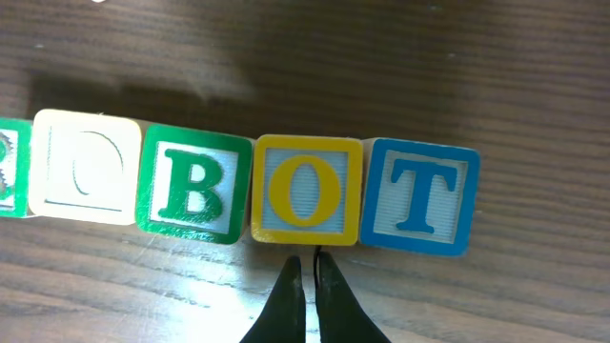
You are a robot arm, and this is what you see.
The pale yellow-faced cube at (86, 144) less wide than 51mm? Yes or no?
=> Yes.
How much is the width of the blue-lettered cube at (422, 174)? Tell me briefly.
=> 30mm or so.
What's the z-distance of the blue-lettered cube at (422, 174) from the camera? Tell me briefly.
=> 84mm, roughly.
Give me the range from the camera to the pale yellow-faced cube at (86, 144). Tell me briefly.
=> 84mm, roughly.
